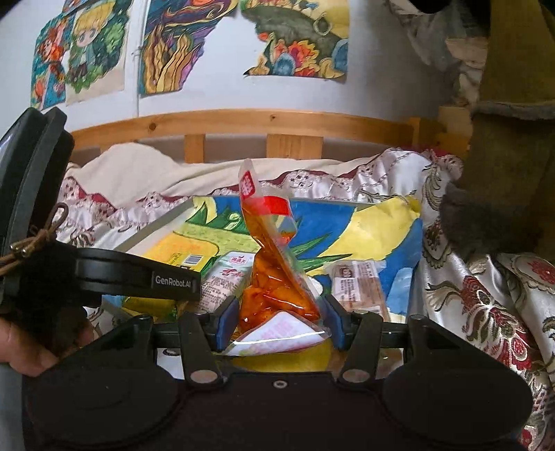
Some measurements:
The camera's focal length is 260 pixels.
Question: Figure out whether the surface at (314, 60) or the surface at (493, 144) is nearer the camera.
[1] the surface at (314, 60)
[2] the surface at (493, 144)
Answer: 2

Question: If I'm looking through this camera, how far away is the surface at (327, 417)?
[1] 2 centimeters
[2] 4 centimeters
[3] 3 centimeters
Answer: 2

Question: The surface at (259, 273) or the surface at (358, 66): which one is nearer the camera?
[1] the surface at (259, 273)
[2] the surface at (358, 66)
Answer: 1

Question: camera distance: the surface at (107, 316) less than the surface at (344, 176)?
[1] Yes
[2] No
Answer: 1

Question: How far do you reckon the surface at (493, 144) is from the surface at (327, 417)?
[1] 16 centimeters
[2] 23 centimeters
[3] 34 centimeters
Answer: 2

